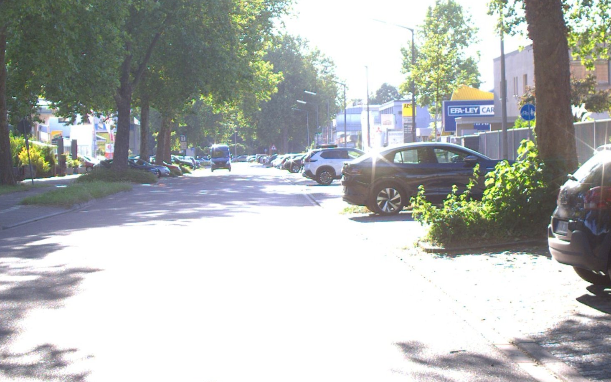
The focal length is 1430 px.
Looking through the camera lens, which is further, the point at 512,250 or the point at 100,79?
the point at 100,79

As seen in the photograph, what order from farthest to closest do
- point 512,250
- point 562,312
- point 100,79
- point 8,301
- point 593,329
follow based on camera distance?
point 100,79 > point 512,250 > point 8,301 > point 562,312 > point 593,329

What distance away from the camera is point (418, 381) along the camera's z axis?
30.1 ft

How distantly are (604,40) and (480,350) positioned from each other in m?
44.5

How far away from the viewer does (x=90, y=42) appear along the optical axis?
196ft

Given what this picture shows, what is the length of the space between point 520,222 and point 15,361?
1152 cm

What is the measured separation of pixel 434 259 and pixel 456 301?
499 centimetres

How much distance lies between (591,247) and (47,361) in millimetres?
5554

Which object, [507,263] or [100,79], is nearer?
[507,263]

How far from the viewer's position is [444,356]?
34.2 feet

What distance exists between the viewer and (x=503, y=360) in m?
10.2

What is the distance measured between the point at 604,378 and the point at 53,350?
3944 millimetres

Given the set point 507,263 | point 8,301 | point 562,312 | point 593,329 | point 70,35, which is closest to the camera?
point 593,329

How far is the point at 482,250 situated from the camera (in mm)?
19551

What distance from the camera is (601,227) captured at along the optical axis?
519 inches

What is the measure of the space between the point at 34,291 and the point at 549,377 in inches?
282

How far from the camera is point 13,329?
11.8m

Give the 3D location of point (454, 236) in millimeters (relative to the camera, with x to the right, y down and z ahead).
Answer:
(2096, 633, 20256)

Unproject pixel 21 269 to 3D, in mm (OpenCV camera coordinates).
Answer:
(-3625, 996, 18176)

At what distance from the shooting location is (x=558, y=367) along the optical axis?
9.85 m

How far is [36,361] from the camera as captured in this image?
392 inches

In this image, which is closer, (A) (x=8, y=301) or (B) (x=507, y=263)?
(A) (x=8, y=301)

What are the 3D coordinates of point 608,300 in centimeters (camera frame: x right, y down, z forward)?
(287, 103, 1365)
